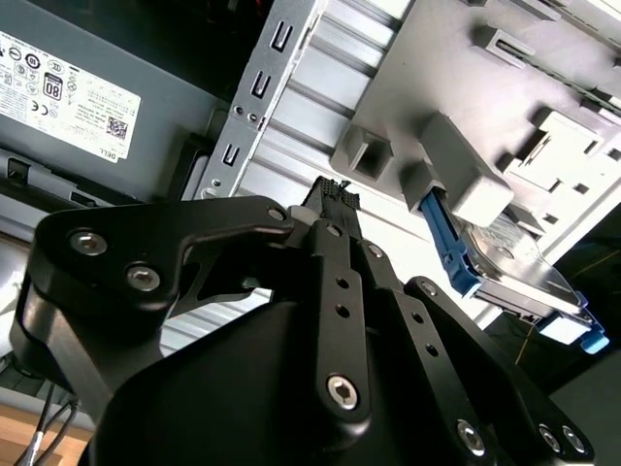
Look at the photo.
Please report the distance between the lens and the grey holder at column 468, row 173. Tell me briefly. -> Looks like 23.1 centimetres.
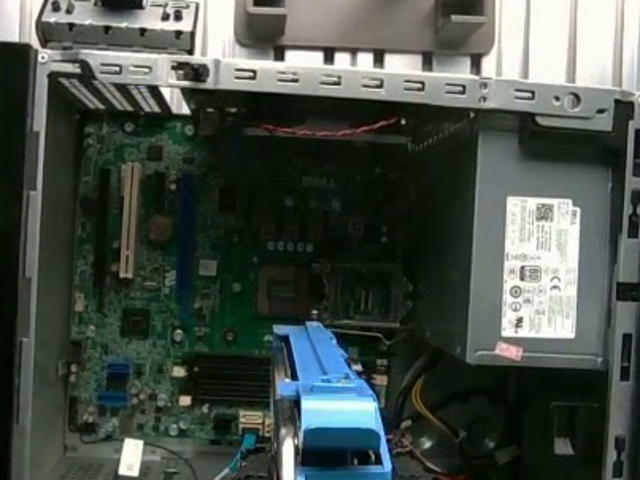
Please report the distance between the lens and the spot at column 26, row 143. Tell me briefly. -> Looks like 30.7 centimetres.
